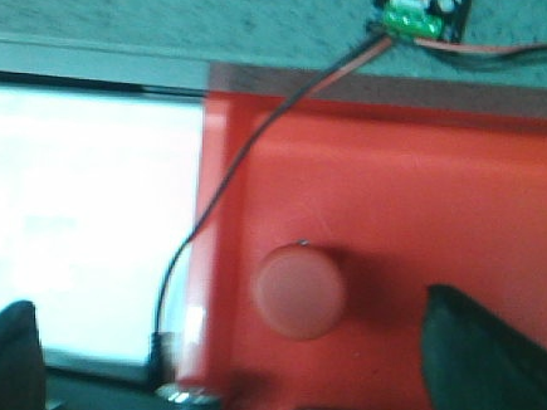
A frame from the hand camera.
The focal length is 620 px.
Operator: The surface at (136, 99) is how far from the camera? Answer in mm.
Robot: 326 millimetres
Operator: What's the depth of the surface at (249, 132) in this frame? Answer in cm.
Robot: 30.3 centimetres
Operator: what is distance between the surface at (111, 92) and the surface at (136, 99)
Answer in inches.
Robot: 0.6 inches
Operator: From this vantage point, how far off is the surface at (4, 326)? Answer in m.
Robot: 0.099 metres
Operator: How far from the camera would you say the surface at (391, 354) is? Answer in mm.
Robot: 312 millimetres
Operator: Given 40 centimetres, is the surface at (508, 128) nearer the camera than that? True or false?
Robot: True
